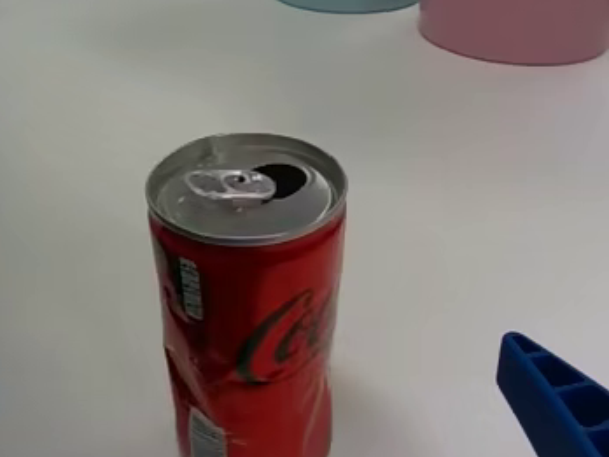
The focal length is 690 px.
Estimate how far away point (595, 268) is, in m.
0.304
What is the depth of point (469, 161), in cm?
38.9
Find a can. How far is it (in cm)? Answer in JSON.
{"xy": [249, 317], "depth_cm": 16.9}
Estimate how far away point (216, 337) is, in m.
0.175
